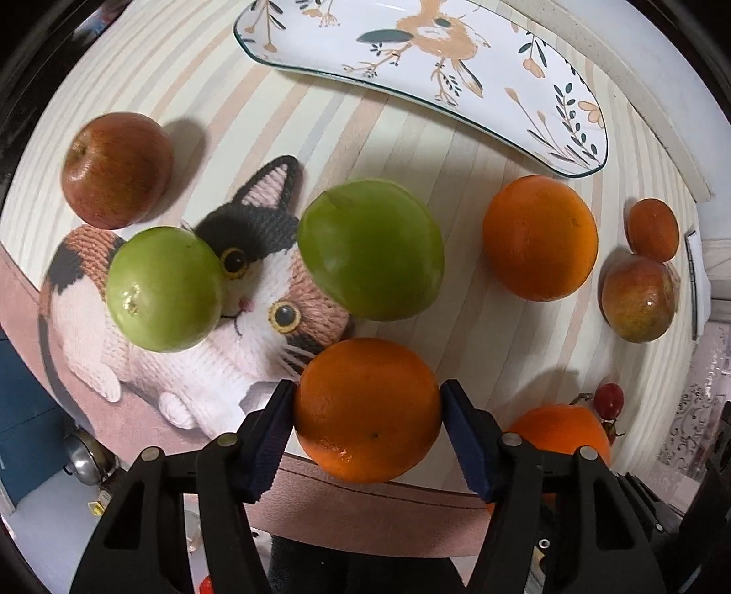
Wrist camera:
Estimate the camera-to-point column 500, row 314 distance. Roughly 15.4cm.
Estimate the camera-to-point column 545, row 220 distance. Roughly 10.4cm.
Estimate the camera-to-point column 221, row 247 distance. Roughly 13.2cm.
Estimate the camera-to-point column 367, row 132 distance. Roughly 13.6cm.
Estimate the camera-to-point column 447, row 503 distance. Roughly 16.1cm.
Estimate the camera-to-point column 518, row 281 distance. Roughly 12.2cm.
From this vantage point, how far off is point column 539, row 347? Point column 539, row 347 sits about 16.0cm away.
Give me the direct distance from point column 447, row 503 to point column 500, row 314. About 13.8cm.
